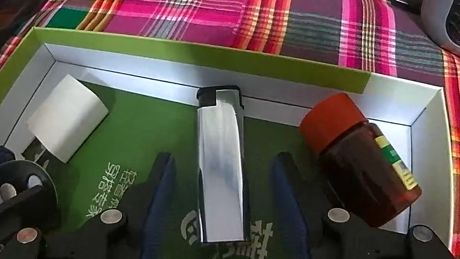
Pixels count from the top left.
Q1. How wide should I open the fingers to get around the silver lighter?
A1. 2.0 cm

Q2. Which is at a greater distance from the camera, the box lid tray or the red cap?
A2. the box lid tray

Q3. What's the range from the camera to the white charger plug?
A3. 13.4 cm

